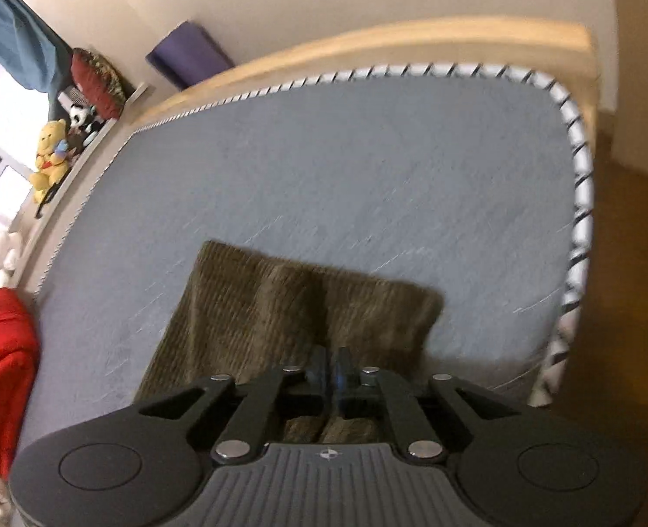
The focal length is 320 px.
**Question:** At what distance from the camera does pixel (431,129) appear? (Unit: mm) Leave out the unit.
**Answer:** 287

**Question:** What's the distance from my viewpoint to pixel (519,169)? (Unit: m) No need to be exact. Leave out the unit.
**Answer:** 0.21

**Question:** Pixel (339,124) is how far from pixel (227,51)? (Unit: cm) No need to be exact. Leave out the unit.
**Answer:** 92

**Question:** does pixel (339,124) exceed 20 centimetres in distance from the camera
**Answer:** Yep.

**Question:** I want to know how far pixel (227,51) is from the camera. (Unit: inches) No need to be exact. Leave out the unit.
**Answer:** 38

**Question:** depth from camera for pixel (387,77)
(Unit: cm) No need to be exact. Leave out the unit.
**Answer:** 37

